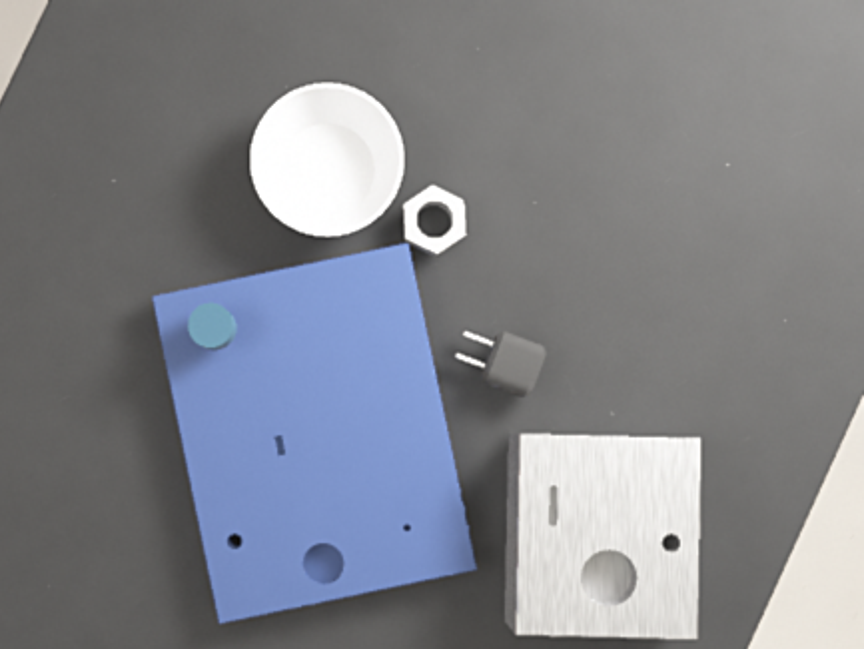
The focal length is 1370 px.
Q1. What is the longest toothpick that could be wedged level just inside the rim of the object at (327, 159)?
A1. Roughly 79 mm.

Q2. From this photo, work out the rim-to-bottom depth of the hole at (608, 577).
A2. Roughly 15 mm.

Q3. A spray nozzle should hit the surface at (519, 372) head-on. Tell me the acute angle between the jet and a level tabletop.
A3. Roughly 89°.

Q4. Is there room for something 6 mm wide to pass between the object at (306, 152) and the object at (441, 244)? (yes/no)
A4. Yes.

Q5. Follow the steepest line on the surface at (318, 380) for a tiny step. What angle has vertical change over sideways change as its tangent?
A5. Roughly 0°.

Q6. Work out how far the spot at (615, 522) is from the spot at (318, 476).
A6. Roughly 159 mm.

